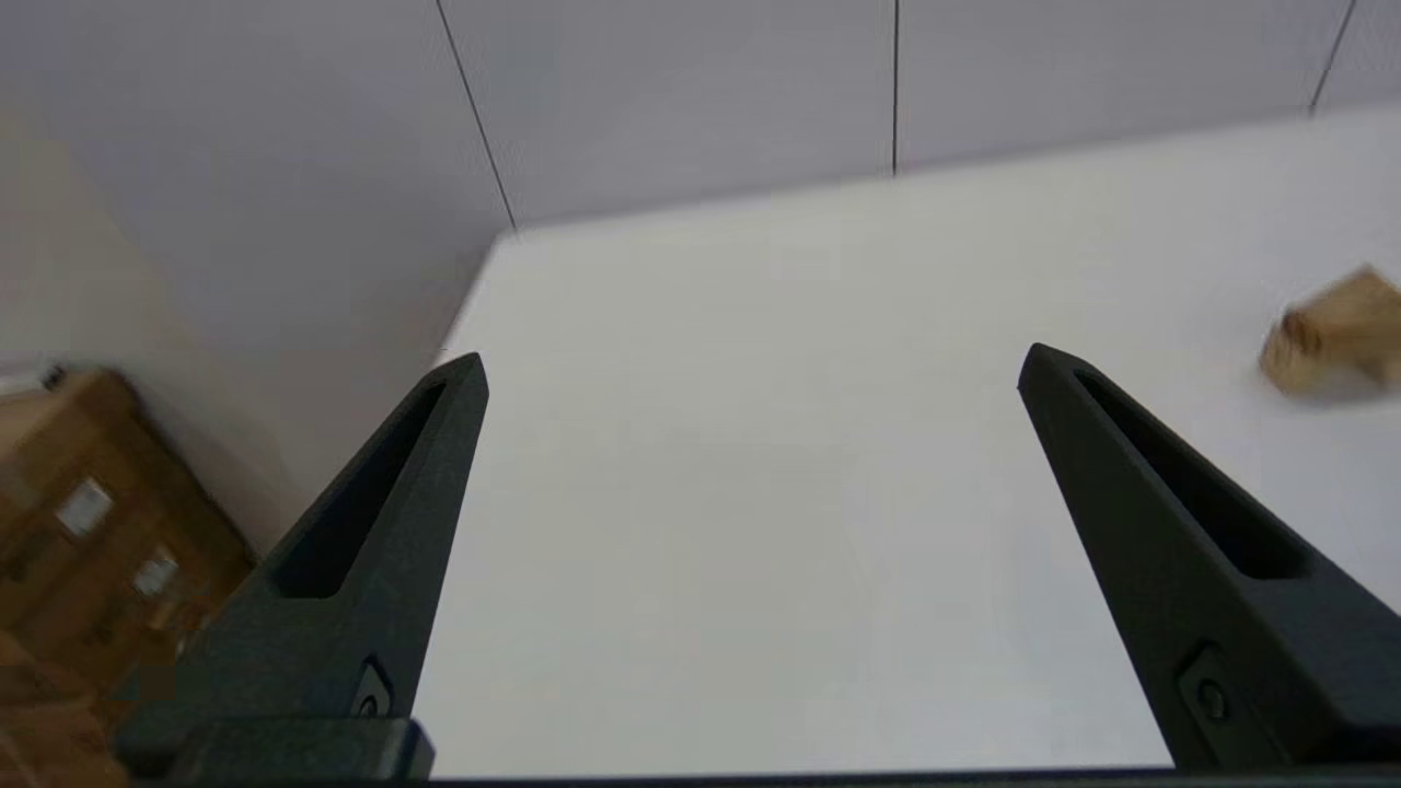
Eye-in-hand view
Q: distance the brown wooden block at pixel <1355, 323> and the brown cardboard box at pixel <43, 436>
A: Looks like 1.232 meters.
